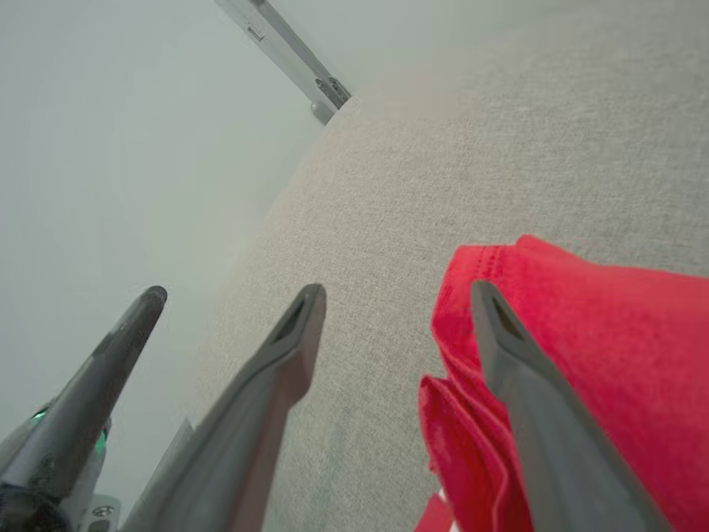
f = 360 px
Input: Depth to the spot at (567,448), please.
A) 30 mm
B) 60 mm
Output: B) 60 mm
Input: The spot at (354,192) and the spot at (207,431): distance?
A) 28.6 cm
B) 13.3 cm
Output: A) 28.6 cm
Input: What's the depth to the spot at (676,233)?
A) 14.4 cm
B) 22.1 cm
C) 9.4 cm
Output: A) 14.4 cm
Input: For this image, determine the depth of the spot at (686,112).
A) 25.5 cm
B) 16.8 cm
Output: B) 16.8 cm
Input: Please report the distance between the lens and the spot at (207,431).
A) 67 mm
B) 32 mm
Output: A) 67 mm
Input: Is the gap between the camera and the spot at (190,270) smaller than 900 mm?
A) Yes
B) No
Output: A) Yes
